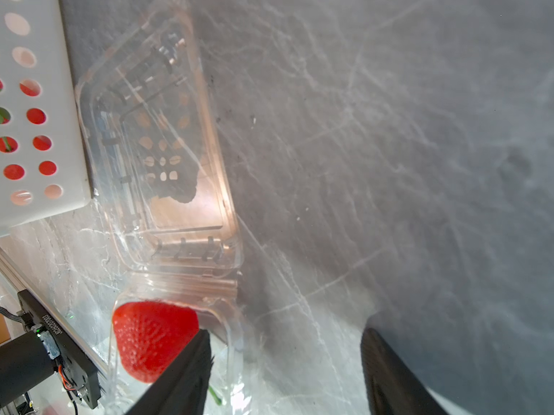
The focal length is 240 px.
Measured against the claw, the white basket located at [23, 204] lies left.
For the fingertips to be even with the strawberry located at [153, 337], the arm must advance 0.7 inches.
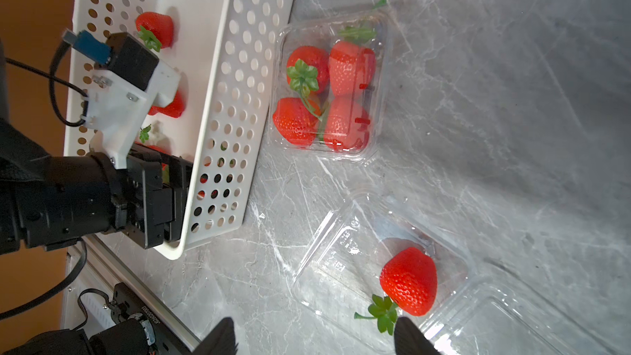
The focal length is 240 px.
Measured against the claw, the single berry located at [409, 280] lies right.
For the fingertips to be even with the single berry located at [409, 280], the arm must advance 2.4 inches.
